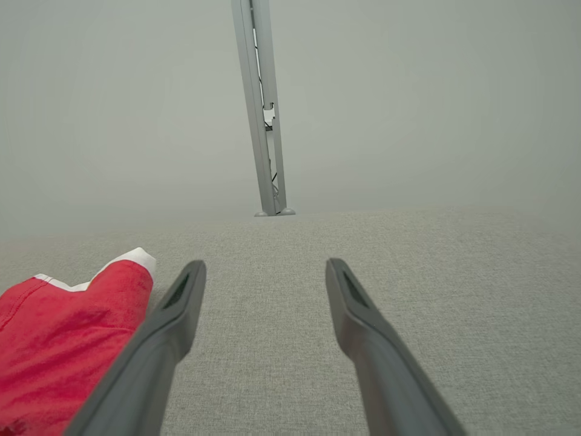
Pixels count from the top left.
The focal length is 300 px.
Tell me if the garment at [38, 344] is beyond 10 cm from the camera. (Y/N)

Y

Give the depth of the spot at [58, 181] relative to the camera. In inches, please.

The spot at [58, 181] sits about 30.0 in away.

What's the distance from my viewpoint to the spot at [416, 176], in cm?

Close to 75.7 cm.

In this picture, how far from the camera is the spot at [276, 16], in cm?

It's roughly 61.3 cm from the lens.

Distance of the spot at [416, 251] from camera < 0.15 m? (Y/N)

N

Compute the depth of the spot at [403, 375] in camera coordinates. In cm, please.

6.5 cm or so.

